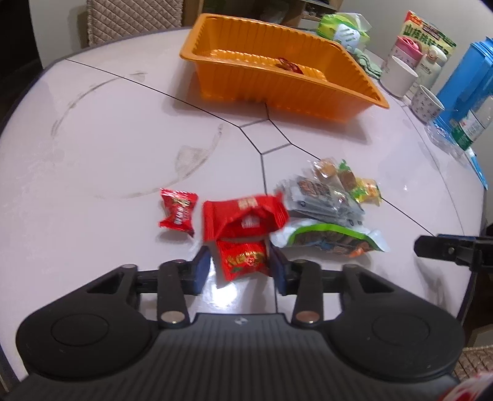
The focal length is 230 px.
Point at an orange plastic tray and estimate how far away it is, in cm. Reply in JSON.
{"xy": [235, 53], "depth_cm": 35.9}
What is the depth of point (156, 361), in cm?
4.2
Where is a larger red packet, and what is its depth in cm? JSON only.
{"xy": [261, 215], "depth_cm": 16.4}
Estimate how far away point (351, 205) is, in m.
0.195
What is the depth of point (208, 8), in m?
0.987
